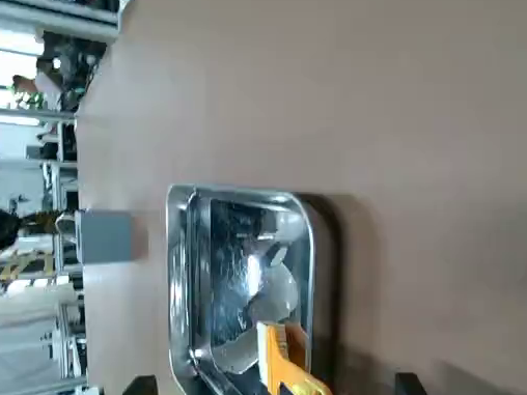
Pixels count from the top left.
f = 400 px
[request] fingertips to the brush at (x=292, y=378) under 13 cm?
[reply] Yes.
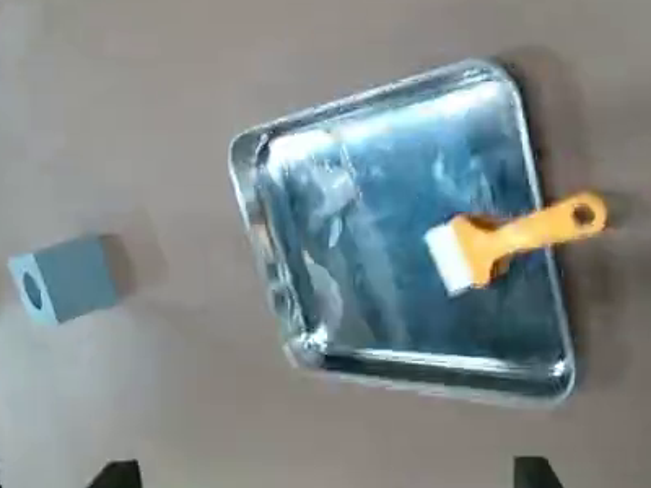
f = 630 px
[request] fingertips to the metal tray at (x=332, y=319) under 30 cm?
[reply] No.
